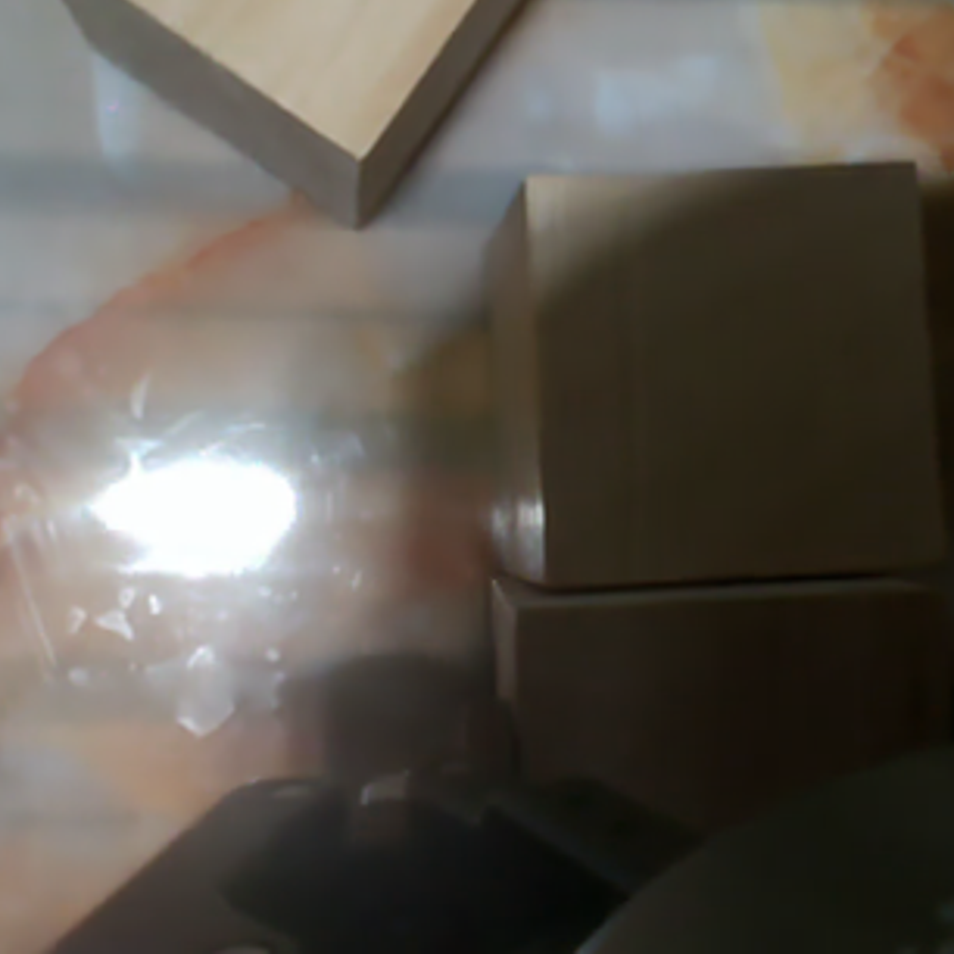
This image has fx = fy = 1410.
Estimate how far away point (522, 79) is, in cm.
26.6
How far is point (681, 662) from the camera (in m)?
0.203
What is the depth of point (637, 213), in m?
0.207
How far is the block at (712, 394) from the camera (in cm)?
20.5
